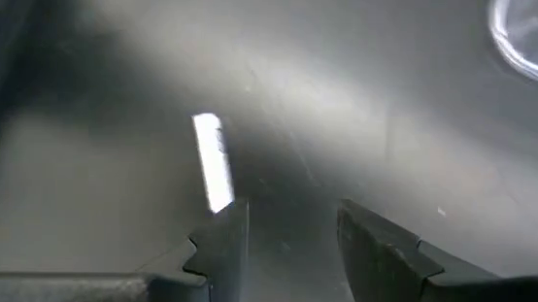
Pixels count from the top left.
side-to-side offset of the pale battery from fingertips 3.5cm left.
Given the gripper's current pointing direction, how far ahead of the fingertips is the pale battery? Around 4.4cm.
